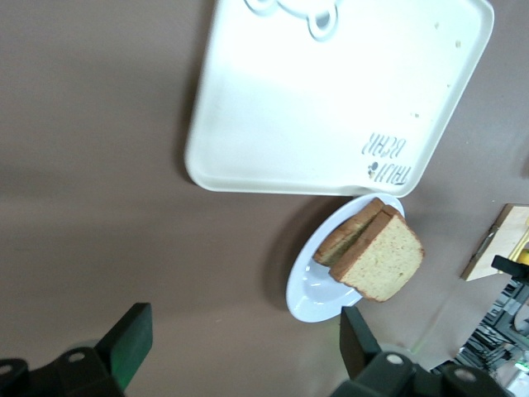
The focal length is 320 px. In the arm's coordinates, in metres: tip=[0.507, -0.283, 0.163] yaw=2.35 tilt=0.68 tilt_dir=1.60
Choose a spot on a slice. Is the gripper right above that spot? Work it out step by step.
Slice: pixel (342, 237)
Where the gripper would land: (159, 192)
Gap right in the image ≈ 0.206 m
Gap up in the image ≈ -0.113 m
Image right, in the arm's axes = (cos(yaw), sin(yaw)) = (cos(2.35), sin(2.35)) = (-0.703, 0.711)
Image up, in the arm's axes = (-sin(yaw), cos(yaw)) = (-0.711, -0.703)
Move = gap right × image right + gap up × image up = 0.206 × (-0.703, 0.711) + (-0.113) × (-0.711, -0.703) = (-0.064, 0.226) m
Goal = tip + move = (0.507, -0.283) + (-0.064, 0.226) = (0.443, -0.057) m
Length of the move = √((-0.064)² + 0.226²) = 0.235 m
Lined up (within 0.02 m)? 0.235 ≥ 0.02, so no
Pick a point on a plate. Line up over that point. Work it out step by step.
Plate: pixel (316, 298)
Where the gripper would land: (159, 192)
Gap right in the image ≈ 0.187 m
Gap up in the image ≈ -0.228 m
Image right, in the arm's axes = (cos(yaw), sin(yaw)) = (cos(2.35), sin(2.35)) = (-0.703, 0.711)
Image up, in the arm's axes = (-sin(yaw), cos(yaw)) = (-0.711, -0.703)
Move = gap right × image right + gap up × image up = 0.187 × (-0.703, 0.711) + (-0.228) × (-0.711, -0.703) = (0.031, 0.293) m
Goal = tip + move = (0.507, -0.283) + (0.031, 0.293) = (0.538, 0.010) m
Length of the move = √(0.031² + 0.293²) = 0.295 m
Lined up before moving (within 0.02 m)? 0.295 ≥ 0.02, so no
